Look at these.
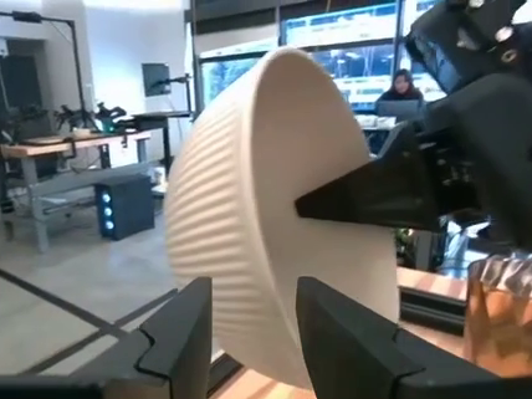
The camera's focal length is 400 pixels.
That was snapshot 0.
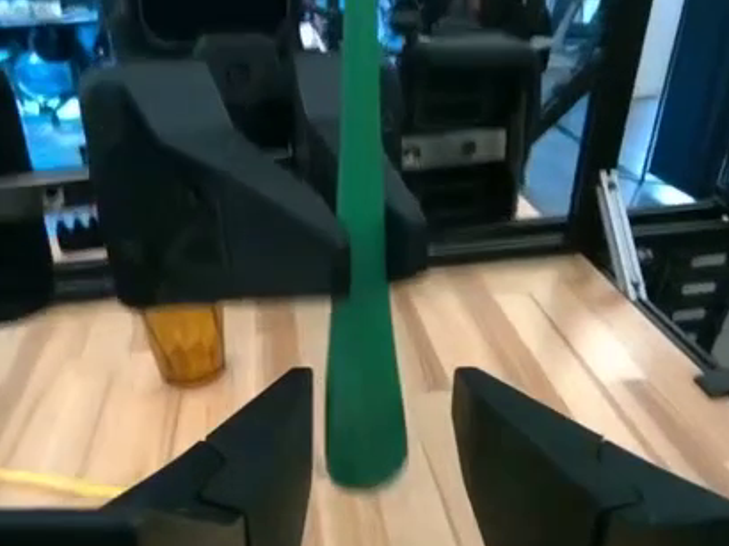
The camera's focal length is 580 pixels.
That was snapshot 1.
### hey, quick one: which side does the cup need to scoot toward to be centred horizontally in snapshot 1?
right

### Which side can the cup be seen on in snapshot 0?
right

